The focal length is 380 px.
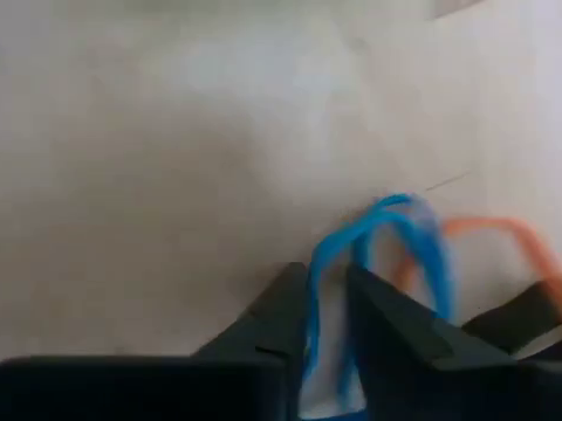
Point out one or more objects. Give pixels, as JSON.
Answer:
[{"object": "orange band", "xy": [552, 271]}, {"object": "blue rubber band", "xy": [364, 260]}]

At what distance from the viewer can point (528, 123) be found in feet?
0.399

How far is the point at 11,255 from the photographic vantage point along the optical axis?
3.80 inches

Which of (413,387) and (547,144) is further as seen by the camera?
(547,144)

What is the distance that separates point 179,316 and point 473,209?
97 millimetres

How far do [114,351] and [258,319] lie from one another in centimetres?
5.8

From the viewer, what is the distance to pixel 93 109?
3.75 inches

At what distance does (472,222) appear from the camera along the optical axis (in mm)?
123

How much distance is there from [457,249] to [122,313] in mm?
104

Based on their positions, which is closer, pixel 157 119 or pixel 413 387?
pixel 413 387

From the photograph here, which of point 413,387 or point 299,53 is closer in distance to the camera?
point 413,387

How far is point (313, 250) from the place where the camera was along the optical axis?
113 mm

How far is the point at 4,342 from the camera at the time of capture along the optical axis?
0.325 ft

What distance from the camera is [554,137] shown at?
0.409 feet

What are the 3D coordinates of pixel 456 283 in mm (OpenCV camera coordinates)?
(58, 24, 125)

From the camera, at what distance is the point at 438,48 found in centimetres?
11.1

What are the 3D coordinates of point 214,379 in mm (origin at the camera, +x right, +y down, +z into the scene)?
(-6, 16, 35)

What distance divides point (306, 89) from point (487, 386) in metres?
0.084
